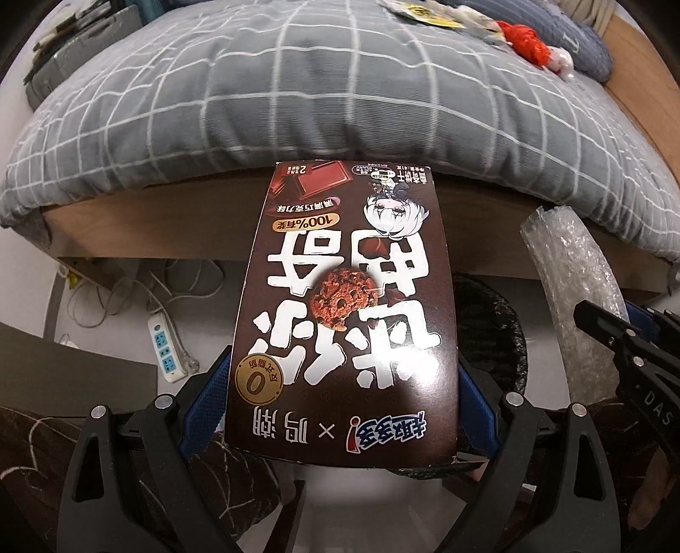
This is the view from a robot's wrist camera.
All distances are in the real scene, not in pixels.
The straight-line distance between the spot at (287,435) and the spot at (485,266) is 33.9 centimeters.
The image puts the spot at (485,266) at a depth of 32.3 centimeters.
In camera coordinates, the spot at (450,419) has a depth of 7.9 centimeters.
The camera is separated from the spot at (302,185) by 13.0 centimeters.
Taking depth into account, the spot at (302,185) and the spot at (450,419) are 12.7 centimeters apart.
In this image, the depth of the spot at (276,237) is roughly 11.8 centimeters.
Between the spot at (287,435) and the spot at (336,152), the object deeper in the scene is the spot at (336,152).
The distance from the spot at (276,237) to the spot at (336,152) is 7.1 centimeters.
